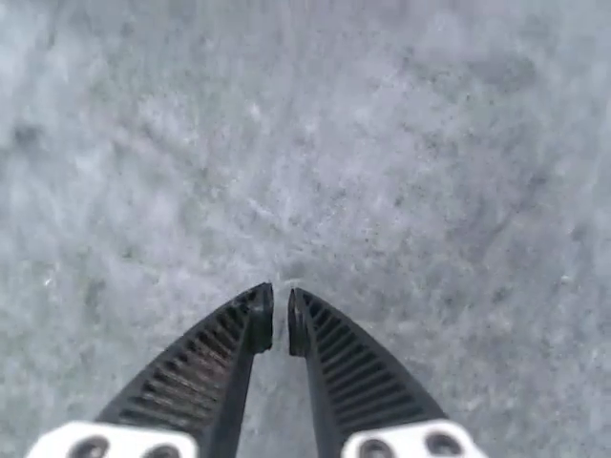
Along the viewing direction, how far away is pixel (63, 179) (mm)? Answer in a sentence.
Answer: The scene depth at pixel (63, 179) is 136mm.
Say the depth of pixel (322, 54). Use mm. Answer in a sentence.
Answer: The z-distance from the camera to pixel (322, 54) is 153mm.
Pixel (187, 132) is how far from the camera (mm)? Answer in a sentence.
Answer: Measured from the camera, pixel (187, 132) is 144mm away.
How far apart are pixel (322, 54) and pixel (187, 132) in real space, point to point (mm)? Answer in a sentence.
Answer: Measured point to point, pixel (322, 54) and pixel (187, 132) are 55mm apart.
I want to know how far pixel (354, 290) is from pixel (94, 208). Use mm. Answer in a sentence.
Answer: Between pixel (354, 290) and pixel (94, 208), the distance is 87mm.
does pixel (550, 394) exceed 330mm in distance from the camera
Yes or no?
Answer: No.
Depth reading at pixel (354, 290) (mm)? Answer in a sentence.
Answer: The camera is separated from pixel (354, 290) by 143mm.
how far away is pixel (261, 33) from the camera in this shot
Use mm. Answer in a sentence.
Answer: The estimated depth of pixel (261, 33) from the camera is 152mm.
